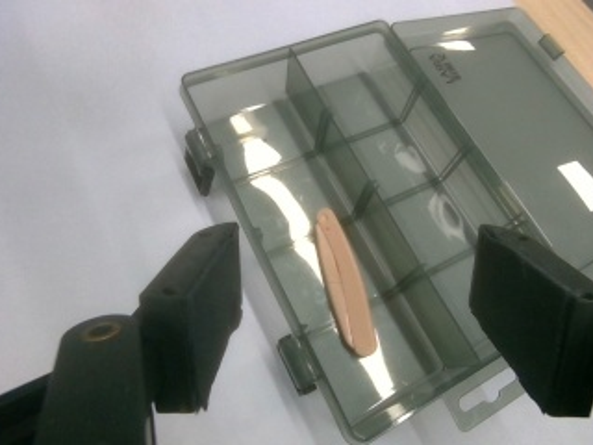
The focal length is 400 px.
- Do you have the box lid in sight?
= Yep
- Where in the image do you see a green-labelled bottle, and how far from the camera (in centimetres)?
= No green-labelled bottle in view
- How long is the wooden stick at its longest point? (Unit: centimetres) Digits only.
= 8.1
